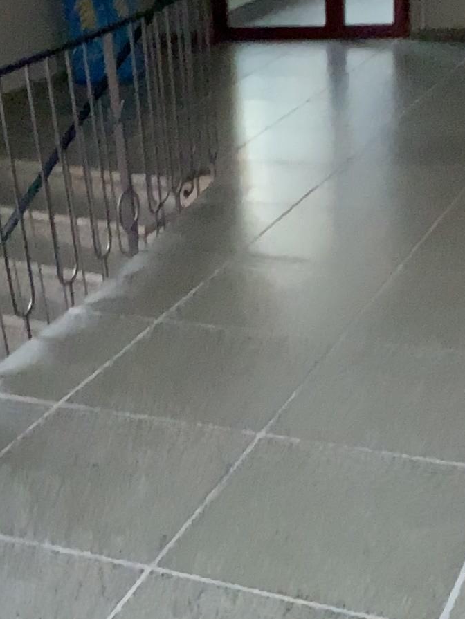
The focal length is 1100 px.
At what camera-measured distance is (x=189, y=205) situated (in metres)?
4.93

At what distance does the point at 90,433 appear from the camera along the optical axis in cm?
316

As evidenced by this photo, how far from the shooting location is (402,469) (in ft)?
9.36

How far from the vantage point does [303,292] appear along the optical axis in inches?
158

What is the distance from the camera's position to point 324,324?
3.74 meters

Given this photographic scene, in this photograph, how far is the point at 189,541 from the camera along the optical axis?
2.62m

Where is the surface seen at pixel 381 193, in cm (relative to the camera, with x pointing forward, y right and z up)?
(491, 66, 51)

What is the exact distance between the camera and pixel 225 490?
282 cm

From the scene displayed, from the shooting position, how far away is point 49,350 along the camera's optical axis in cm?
372

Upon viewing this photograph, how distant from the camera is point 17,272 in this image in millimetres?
4509
